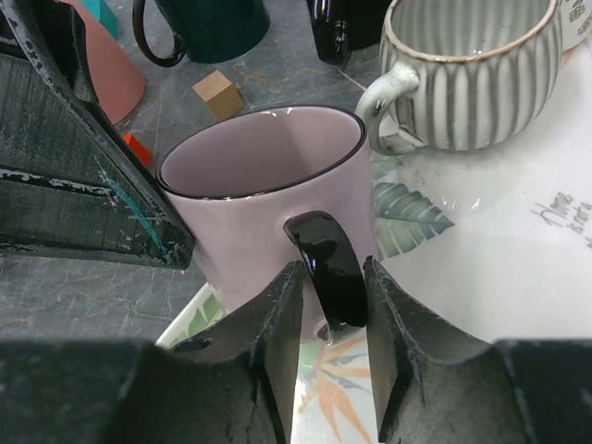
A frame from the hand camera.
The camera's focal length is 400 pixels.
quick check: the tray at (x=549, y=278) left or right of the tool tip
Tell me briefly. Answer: Should be right.
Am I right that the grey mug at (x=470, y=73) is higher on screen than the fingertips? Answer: Yes.
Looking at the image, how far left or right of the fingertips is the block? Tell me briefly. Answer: Just about 3.5 inches to the left.
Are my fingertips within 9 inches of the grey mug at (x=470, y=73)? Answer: Yes.
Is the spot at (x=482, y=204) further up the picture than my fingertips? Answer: Yes.
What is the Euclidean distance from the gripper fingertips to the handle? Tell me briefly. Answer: Approximately 0.8 inches.
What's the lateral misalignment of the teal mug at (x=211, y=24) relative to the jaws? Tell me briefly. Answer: Best guess: 4.1 inches to the left.
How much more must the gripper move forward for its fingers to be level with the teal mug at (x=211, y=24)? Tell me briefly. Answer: 10.1 inches from the fingertips.
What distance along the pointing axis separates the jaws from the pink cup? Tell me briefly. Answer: Looks like 8.9 inches.
